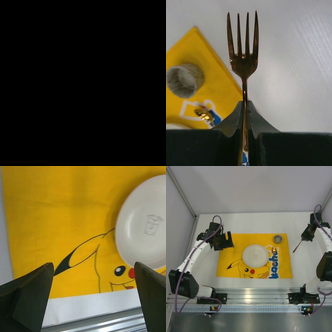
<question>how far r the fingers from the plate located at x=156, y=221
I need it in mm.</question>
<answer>About 237 mm</answer>
